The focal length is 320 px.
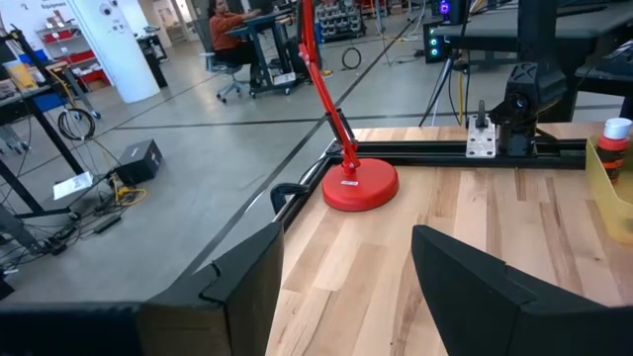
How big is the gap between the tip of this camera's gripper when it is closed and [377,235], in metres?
0.413

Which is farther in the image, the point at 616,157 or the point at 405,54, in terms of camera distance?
the point at 405,54

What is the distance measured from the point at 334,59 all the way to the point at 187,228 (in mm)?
3753

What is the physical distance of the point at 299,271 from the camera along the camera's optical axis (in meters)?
0.482

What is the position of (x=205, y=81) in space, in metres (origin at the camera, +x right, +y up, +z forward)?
(-1.965, 1.713, 5.498)

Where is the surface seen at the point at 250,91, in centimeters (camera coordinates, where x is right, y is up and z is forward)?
(-92.9, 121.3, 433.6)

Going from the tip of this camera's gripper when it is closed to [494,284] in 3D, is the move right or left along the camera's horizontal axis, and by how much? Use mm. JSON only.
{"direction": "right", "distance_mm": 26}

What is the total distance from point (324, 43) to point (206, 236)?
4.866 metres

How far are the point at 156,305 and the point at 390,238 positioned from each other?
48.1 centimetres

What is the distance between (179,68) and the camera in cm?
613.0

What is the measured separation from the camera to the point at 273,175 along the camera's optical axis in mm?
2477

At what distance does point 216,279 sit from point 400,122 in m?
2.854

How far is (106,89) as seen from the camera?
6251 mm

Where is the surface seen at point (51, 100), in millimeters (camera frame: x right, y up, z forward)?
(-2316, 698, 2743)

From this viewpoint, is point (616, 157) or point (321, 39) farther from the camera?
point (321, 39)

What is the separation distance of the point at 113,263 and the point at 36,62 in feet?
5.258

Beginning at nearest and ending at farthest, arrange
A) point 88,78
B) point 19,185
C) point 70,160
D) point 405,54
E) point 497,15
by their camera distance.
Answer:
1. point 497,15
2. point 19,185
3. point 70,160
4. point 405,54
5. point 88,78

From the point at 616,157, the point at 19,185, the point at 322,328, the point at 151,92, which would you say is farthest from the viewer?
the point at 151,92

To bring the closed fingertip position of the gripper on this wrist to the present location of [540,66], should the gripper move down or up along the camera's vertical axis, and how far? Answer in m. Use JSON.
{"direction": "up", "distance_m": 0.189}

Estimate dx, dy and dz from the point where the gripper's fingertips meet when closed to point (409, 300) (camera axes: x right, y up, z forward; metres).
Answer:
(0.103, -0.130, 0.290)

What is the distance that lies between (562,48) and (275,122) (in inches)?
113.57

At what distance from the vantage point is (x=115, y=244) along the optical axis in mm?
2174

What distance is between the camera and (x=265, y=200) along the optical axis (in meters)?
2.222

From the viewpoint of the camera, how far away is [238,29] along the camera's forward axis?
3598mm

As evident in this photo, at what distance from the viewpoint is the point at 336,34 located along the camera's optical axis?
5.715m

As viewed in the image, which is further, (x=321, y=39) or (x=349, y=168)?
(x=321, y=39)

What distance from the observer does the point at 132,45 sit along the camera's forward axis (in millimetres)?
5124
